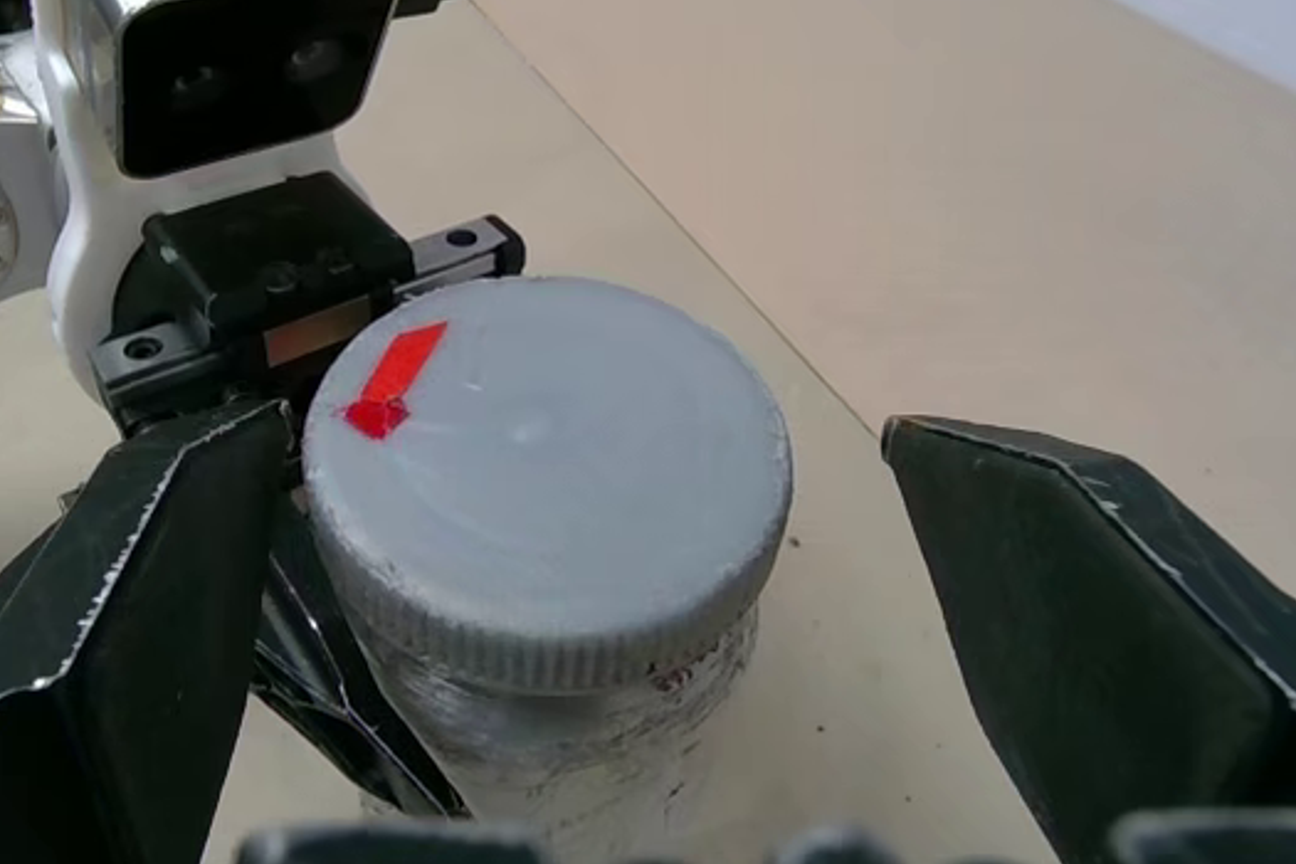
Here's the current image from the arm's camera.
what move in the camera's directions, left/right, up/down and forward/back, gets the red strip @ (381, 408) to where the grey ribbed lid @ (566, 524) is? right 0.018 m, down 0.010 m and back 0.011 m
Based on the photo, is the grey ribbed lid too wide to grip with fingers that open to 0.03 m? yes
